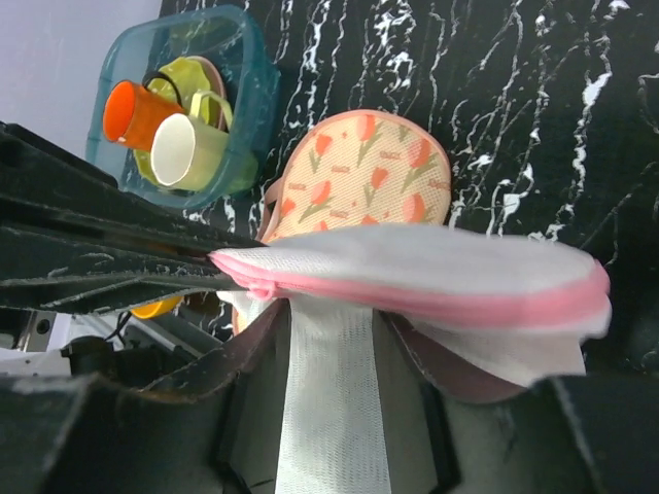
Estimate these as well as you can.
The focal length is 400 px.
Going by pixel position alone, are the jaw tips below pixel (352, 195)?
Yes.
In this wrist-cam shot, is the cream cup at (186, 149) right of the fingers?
No.
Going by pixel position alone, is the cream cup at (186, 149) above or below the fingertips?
Above.
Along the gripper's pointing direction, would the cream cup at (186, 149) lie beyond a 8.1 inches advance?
Yes.
